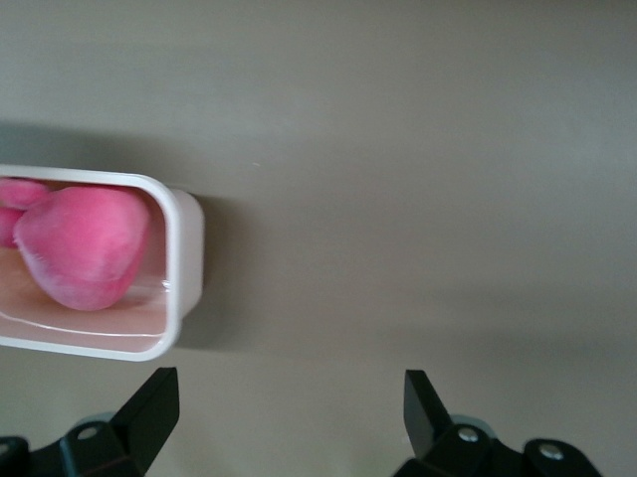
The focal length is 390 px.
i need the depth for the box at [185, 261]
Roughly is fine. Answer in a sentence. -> It's roughly 20 inches from the lens.
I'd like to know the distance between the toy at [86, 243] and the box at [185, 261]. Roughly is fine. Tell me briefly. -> About 5 inches.
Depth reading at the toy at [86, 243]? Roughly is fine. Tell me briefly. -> 19 inches or so.
